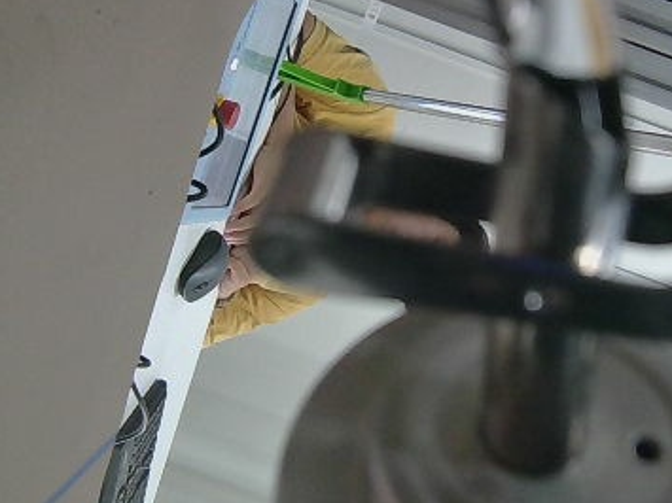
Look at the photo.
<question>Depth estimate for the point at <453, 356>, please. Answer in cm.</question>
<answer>Approximately 16 cm.</answer>
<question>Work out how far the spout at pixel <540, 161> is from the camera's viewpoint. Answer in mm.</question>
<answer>It's roughly 128 mm from the lens.</answer>
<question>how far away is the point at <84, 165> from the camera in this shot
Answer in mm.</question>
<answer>The camera is 443 mm from the point at <84, 165>.</answer>
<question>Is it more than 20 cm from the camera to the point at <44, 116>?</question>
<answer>yes</answer>
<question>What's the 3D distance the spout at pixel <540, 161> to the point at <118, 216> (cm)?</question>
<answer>Around 42 cm.</answer>
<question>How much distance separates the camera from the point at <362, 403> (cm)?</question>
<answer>Maybe 16 cm.</answer>
